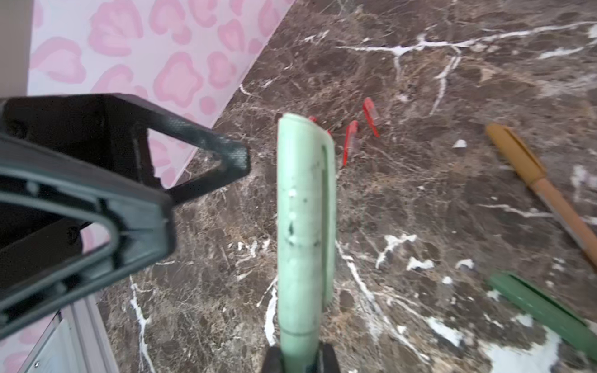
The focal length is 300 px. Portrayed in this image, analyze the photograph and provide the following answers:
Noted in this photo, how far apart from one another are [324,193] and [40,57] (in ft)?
1.661

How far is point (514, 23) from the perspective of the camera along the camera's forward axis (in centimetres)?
29.7

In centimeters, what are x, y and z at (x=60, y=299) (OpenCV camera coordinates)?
(-6.2, 2.7, 8.1)

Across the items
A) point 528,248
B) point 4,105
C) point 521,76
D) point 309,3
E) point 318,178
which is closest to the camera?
point 318,178

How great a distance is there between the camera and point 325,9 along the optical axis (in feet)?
1.549

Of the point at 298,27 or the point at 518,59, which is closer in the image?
the point at 518,59

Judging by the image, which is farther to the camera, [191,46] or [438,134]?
[191,46]

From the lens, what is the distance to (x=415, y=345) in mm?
244

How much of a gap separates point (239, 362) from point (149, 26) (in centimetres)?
46.8

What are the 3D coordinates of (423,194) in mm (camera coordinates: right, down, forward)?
(115, 6, 283)

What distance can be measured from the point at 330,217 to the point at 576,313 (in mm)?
215

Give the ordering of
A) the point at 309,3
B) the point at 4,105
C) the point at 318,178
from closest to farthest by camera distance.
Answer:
the point at 318,178, the point at 4,105, the point at 309,3

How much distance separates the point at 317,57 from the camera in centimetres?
43.8

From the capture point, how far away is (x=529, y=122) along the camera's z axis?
0.846 ft

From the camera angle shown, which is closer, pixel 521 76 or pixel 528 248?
pixel 528 248

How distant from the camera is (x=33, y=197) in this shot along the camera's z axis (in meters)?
0.073

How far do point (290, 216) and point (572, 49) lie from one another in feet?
1.052

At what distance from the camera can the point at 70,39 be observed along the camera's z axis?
414mm

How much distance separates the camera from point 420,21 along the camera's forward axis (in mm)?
361

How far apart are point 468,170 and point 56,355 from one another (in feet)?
2.050

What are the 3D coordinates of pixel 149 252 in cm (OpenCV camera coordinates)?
(-3.9, 1.6, 8.0)

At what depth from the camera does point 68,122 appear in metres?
0.134

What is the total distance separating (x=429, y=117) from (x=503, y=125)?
0.214 ft
